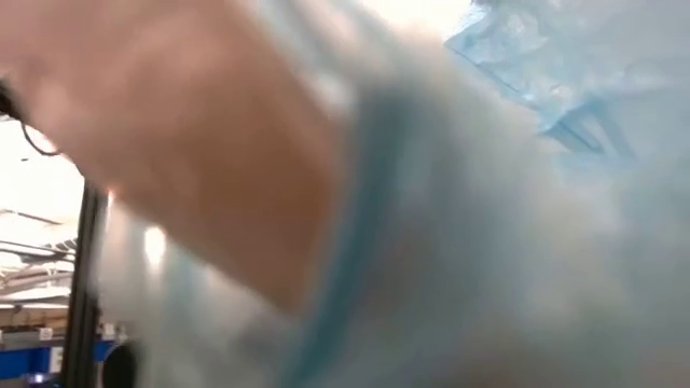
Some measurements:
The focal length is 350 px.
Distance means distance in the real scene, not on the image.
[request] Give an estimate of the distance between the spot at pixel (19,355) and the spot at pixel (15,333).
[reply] 0.19 m
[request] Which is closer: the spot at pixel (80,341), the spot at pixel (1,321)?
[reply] The spot at pixel (80,341)
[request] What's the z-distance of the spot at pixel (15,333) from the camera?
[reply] 3.03 m
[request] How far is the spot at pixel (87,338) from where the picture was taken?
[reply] 0.56 m
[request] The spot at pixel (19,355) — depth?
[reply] 2.98 m
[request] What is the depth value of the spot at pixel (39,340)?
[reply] 3.13 m
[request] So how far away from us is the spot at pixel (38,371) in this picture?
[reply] 3.03 m
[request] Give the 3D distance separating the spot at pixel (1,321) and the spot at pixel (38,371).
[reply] 0.58 m
